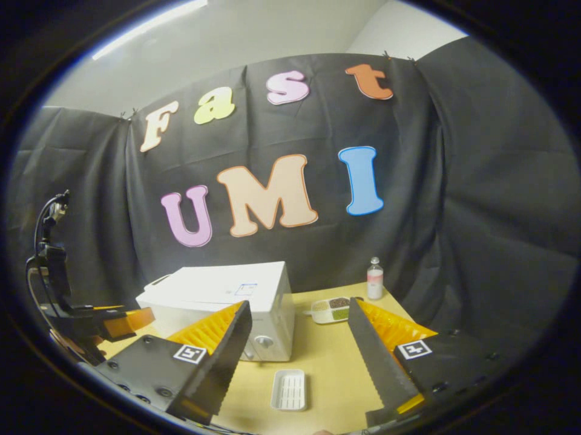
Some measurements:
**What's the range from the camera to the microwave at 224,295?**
Approx. 41.1 cm.

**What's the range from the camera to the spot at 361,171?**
Approx. 69.2 cm.

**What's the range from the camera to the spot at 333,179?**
Approx. 71.1 cm.

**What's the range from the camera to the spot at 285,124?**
Approx. 69.9 cm.

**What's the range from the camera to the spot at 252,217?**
Approx. 76.0 cm.

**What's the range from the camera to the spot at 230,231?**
Approx. 78.1 cm.

